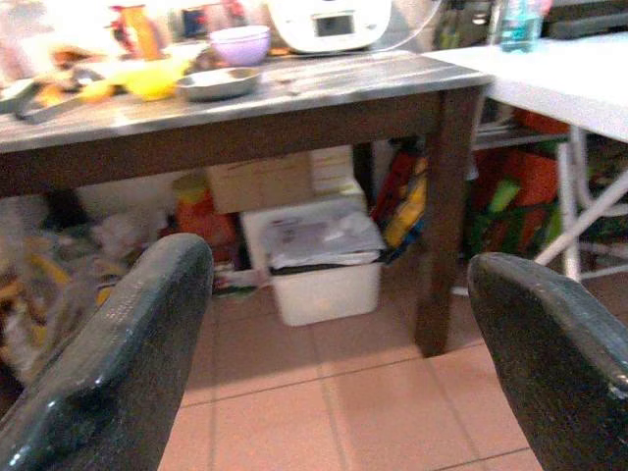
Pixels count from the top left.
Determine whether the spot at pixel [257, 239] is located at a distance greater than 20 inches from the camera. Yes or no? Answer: yes
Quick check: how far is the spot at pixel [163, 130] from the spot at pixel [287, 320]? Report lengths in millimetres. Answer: 716
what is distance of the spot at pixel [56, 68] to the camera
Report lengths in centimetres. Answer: 89.0
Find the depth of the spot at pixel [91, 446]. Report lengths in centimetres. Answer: 5.4
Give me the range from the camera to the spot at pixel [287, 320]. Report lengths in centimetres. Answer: 118.0
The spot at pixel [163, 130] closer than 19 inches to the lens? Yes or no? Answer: no
